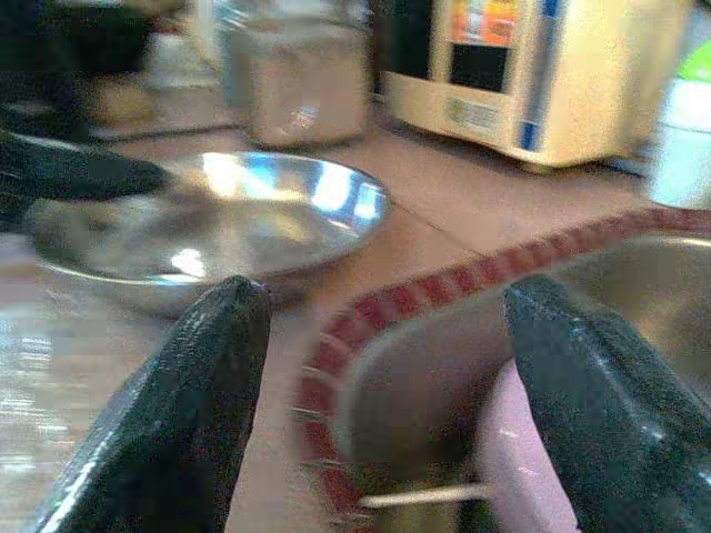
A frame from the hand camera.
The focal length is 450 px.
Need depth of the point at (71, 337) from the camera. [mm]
About 194 mm.

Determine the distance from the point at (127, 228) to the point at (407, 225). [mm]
About 167 mm.

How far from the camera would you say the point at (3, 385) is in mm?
About 170 mm.

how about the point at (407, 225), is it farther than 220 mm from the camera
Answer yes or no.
Yes.

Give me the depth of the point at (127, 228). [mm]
About 253 mm.

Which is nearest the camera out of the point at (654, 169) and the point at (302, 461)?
The point at (302, 461).

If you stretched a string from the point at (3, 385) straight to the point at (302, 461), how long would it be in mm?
About 123 mm.

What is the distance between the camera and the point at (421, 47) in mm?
About 404 mm.

